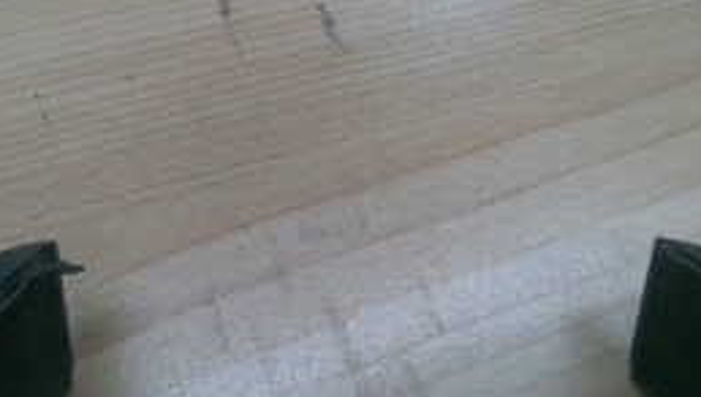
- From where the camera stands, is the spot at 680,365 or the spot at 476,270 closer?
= spot at 680,365
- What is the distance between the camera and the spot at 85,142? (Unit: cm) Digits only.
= 11.2
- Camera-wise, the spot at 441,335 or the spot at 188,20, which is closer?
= spot at 441,335
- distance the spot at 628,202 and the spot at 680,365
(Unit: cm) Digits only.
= 4.1
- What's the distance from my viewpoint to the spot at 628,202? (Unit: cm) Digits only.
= 11.6
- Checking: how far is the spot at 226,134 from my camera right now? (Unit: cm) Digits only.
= 11.6
